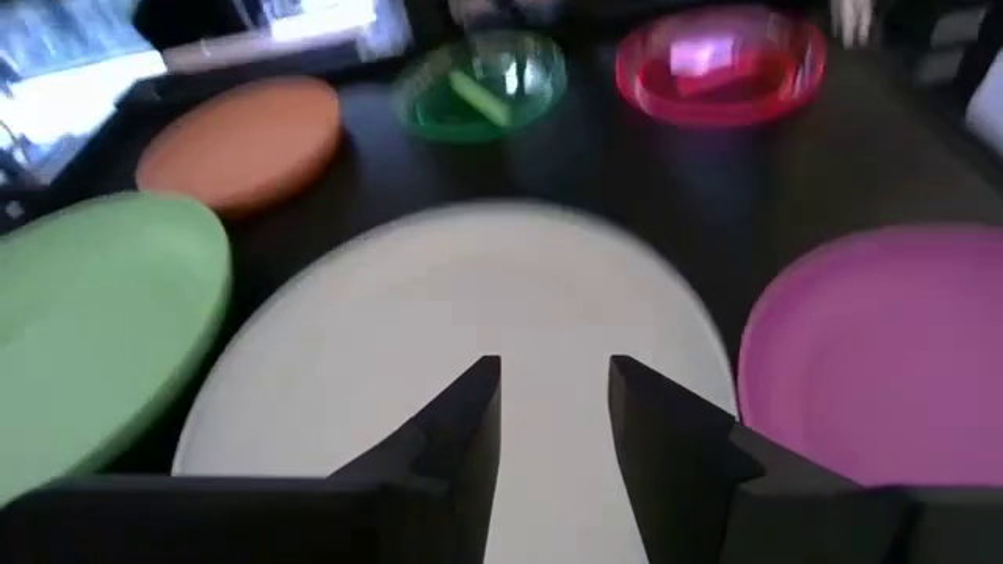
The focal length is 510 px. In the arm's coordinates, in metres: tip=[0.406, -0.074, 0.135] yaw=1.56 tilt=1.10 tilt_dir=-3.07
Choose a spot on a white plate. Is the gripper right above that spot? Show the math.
White plate: at (513, 281)
Spot straight below the gripper: (584, 553)
Gap right in the picture ≈ -0.028 m
Gap up in the picture ≈ 0.153 m
Picture right, in the arm's axes = (cos(yaw), sin(yaw)) = (cos(1.56), sin(1.56)) = (0.011, 1.000)
Picture up, in the arm's axes = (-sin(yaw), cos(yaw)) = (-1.000, 0.011)
Move = gap right · picture right + gap up · picture up = -0.028 · (0.011, 1.000) + 0.153 · (-1.000, 0.011) = (-0.153, -0.026) m
New position = tip + move = (0.406, -0.074) + (-0.153, -0.026) = (0.253, -0.100) m
Distance to move = √((-0.153)² + (-0.026)²) = 0.155 m
Lined up (within 0.02 m)? 0.155 ≥ 0.02, so no
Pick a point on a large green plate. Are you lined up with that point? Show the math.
Large green plate: at (113, 268)
Spot straight below the gripper: (584, 553)
Gap right in the picture ≈ -0.334 m
Gap up in the picture ≈ 0.207 m
Picture right, in the arm's axes = (cos(yaw), sin(yaw)) = (cos(1.56), sin(1.56)) = (0.011, 1.000)
Picture up, in the arm's axes = (-sin(yaw), cos(yaw)) = (-1.000, 0.011)
Move = gap right · picture right + gap up · picture up = -0.334 · (0.011, 1.000) + 0.207 · (-1.000, 0.011) = (-0.211, -0.332) m
New position = tip + move = (0.406, -0.074) + (-0.211, -0.332) = (0.195, -0.406) m
Distance to move = √((-0.211)² + (-0.332)²) = 0.393 m
Lined up (within 0.02 m)? 0.393 ≥ 0.02, so no
